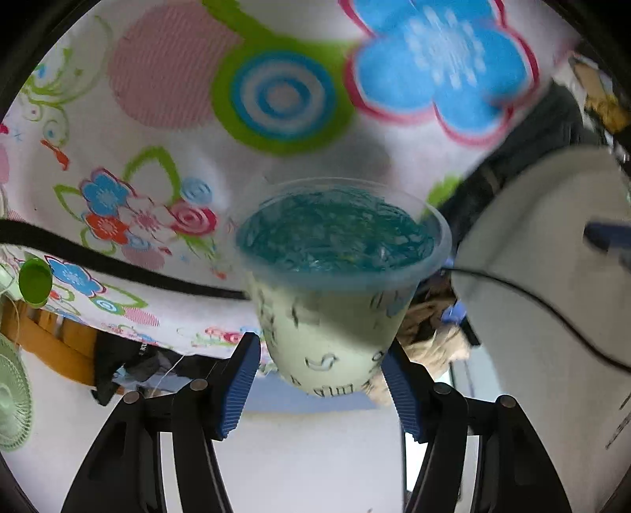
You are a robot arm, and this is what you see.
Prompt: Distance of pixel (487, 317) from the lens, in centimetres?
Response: It's 25.2 centimetres away.

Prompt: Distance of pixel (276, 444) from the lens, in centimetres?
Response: It's 114.5 centimetres away.

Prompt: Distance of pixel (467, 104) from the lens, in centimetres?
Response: It's 6.9 centimetres away.

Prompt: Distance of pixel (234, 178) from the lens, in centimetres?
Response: It's 10.4 centimetres away.

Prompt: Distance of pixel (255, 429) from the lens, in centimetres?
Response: It's 115.1 centimetres away.

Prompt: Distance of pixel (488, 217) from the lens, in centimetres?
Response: It's 23.9 centimetres away.

